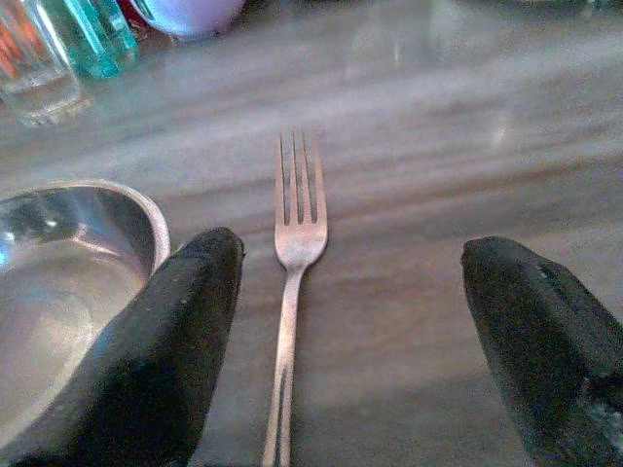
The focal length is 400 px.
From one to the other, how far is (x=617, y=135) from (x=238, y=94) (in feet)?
0.721

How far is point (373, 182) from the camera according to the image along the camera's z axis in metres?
0.175

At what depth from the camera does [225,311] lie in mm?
86

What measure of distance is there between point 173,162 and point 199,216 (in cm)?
5.9

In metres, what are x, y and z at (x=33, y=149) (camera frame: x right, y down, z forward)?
(-0.194, -0.055, 0.278)

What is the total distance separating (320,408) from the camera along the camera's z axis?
0.106 m

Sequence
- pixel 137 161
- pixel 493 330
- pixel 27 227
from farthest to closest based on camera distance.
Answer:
pixel 137 161 > pixel 27 227 > pixel 493 330

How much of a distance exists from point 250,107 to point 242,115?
0.010 m

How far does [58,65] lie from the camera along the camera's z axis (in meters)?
0.322

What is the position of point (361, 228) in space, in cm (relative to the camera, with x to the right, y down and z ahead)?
(2.0, 0.0, 15.5)

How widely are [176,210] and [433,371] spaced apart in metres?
0.134

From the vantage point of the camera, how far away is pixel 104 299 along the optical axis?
14.8 cm

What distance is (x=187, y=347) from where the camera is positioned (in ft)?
0.213

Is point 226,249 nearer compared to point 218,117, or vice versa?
point 226,249

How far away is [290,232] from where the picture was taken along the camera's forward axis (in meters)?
0.159

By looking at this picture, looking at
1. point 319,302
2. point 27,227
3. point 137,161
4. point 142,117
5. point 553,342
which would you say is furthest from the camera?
point 142,117

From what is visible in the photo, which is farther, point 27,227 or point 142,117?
point 142,117

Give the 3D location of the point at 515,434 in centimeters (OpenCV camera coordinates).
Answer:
(4.6, 4.7, 8.9)

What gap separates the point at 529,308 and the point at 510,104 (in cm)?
16.4

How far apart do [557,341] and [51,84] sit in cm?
37.5

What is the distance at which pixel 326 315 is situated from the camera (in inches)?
5.01

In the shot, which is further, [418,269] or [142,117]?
[142,117]

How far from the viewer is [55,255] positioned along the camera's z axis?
16.2 centimetres
